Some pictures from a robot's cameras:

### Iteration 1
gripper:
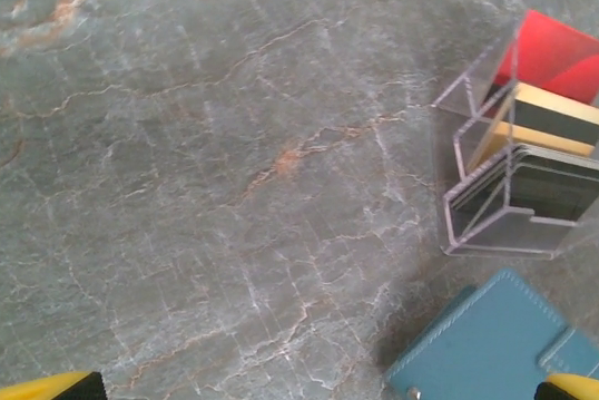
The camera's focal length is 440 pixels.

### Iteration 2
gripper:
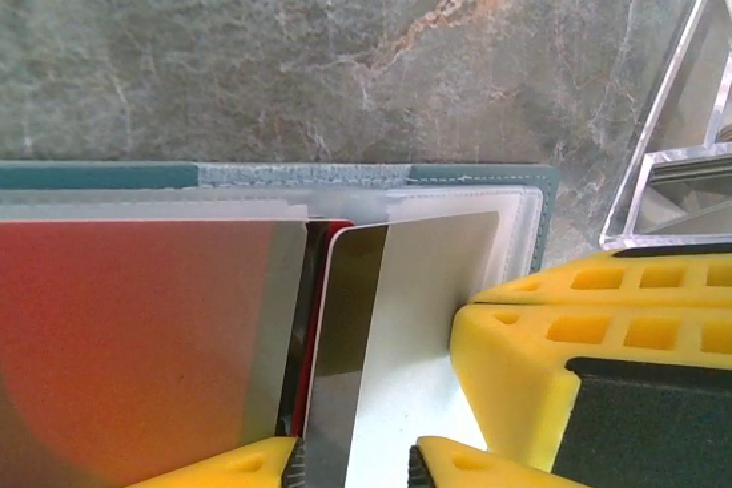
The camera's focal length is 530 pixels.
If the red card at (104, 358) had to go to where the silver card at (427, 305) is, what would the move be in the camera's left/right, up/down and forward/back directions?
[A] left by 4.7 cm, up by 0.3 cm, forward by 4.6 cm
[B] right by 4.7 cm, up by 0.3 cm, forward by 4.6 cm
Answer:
[B] right by 4.7 cm, up by 0.3 cm, forward by 4.6 cm
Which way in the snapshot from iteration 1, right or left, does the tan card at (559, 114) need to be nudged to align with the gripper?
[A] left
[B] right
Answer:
[A] left
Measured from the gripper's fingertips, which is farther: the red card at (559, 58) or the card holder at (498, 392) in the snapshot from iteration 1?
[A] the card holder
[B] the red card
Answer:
[B] the red card
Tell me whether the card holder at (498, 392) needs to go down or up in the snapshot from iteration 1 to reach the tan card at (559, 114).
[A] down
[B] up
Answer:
[B] up
